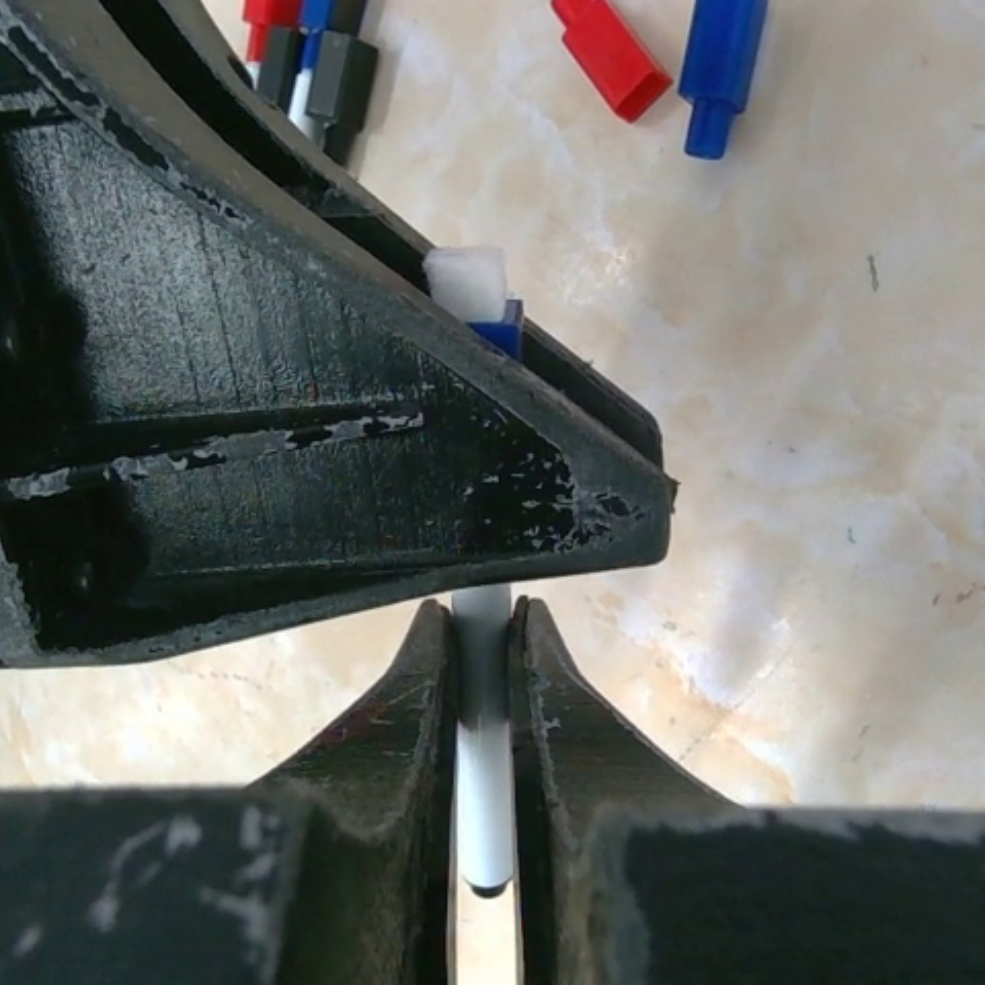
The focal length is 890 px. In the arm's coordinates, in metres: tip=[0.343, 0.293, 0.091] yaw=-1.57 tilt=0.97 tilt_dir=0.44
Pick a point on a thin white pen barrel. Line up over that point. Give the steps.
Thin white pen barrel: pixel (477, 604)
Spot straight below the gripper: (663, 576)
Offset right in the image: about 0.010 m, ignoring height (the point only appears left of the landing spot because of the viewpoint)
Offset up in the image: about 0.007 m, ignoring height (the point only appears below the landing spot because of the viewpoint)
Image right, in the arm's axes = (cos(yaw), sin(yaw)) = (cos(-1.57), sin(-1.57)) = (0.001, -1.000)
Image up, in the arm's axes = (-sin(yaw), cos(yaw)) = (1.000, 0.001)
Move = offset right * image right + offset up * image up = 0.010 * (0.001, -1.000) + 0.007 * (1.000, 0.001) = (0.007, -0.010) m
New position = tip + move = (0.343, 0.293) + (0.007, -0.010) = (0.350, 0.283) m
Distance to move = sqrt(0.007^2 + (-0.010)^2) = 0.012 m
Lined up before the move (within 0.02 m)? 0.012 < 0.02, so yes
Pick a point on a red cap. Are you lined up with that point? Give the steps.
Red cap: pixel (616, 62)
Spot straight below the gripper: (663, 576)
Offset right in the image: about -0.005 m
Offset up in the image: about 0.117 m
Image right, in the arm's axes = (cos(yaw), sin(yaw)) = (cos(-1.57), sin(-1.57)) = (0.001, -1.000)
Image up, in the arm's axes = (-sin(yaw), cos(yaw)) = (1.000, 0.001)
Move = offset right * image right + offset up * image up = -0.005 * (0.001, -1.000) + 0.117 * (1.000, 0.001) = (0.117, 0.005) m
New position = tip + move = (0.343, 0.293) + (0.117, 0.005) = (0.460, 0.298) m
Distance to move = sqrt(0.117^2 + 0.005^2) = 0.117 m
Lined up (within 0.02 m)? 0.117 >= 0.02, so no
